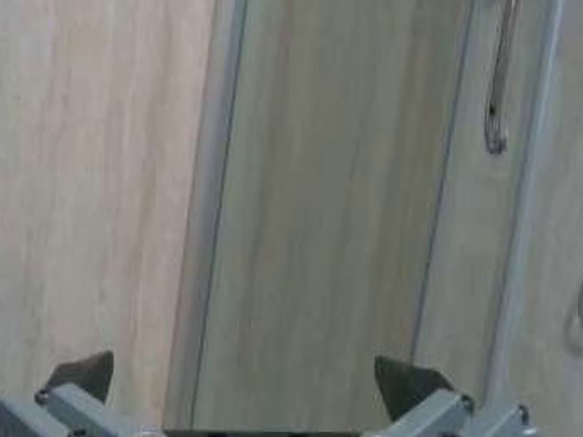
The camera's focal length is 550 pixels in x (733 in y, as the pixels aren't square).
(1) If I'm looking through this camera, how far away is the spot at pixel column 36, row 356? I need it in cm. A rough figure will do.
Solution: Approximately 72 cm.
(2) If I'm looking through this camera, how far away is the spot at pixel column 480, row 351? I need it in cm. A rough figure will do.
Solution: Approximately 64 cm.
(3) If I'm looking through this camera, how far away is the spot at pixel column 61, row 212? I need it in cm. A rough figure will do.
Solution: Approximately 71 cm.
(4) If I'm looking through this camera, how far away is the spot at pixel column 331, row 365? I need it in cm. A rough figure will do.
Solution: Approximately 73 cm.
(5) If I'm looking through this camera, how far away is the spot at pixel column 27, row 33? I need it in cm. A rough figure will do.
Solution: Approximately 63 cm.
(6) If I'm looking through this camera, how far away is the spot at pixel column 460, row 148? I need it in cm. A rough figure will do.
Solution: Approximately 63 cm.
